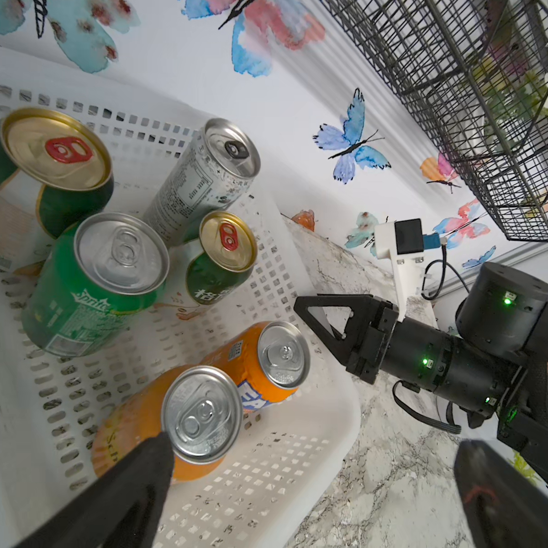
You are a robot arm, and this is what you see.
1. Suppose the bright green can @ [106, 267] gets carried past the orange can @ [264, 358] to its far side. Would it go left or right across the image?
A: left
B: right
B
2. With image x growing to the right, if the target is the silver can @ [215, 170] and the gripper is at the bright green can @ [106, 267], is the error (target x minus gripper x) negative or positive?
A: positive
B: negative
A
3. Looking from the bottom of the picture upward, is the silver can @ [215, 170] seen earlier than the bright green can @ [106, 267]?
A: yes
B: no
B
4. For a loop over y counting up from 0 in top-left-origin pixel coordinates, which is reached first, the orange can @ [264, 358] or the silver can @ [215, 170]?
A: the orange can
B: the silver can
B
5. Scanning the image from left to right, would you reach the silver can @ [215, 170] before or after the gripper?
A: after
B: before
B
